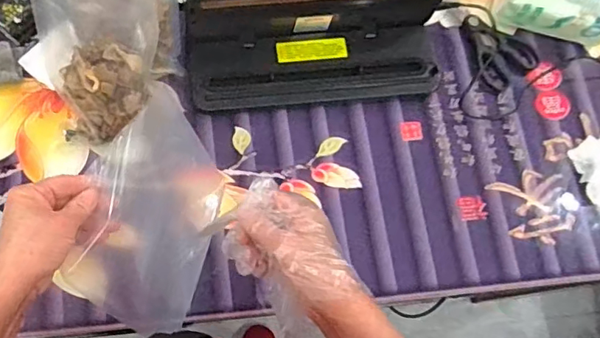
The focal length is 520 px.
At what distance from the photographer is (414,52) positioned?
0.816 m

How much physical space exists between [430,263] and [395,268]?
0.153 feet

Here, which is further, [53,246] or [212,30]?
[212,30]

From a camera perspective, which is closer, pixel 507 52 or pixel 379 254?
pixel 379 254

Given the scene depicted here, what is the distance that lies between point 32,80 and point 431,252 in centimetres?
59.9

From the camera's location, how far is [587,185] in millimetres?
789

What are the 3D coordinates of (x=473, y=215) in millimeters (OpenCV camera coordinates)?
(226, 67, 764)

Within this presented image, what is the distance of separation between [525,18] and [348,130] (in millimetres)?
294

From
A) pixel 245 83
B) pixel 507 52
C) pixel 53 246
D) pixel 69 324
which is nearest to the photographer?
pixel 53 246

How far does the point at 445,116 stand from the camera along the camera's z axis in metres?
0.804

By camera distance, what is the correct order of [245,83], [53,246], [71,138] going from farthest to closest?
1. [245,83]
2. [71,138]
3. [53,246]

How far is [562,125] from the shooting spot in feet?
2.758

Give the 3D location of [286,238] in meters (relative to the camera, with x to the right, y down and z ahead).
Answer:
(-0.013, 0.058, 0.437)

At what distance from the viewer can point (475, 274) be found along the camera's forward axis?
2.410 feet

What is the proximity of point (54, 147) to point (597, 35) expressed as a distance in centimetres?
76.6

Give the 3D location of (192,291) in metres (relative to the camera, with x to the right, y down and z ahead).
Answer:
(-0.135, 0.153, 0.627)

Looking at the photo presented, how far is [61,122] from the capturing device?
67.9cm

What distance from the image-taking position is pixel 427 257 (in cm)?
73.0

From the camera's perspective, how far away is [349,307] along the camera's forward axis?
42.3 centimetres

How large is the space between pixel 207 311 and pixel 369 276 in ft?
0.720

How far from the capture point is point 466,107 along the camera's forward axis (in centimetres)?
81.1

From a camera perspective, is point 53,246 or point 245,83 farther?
point 245,83

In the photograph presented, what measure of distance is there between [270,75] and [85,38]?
0.258 metres
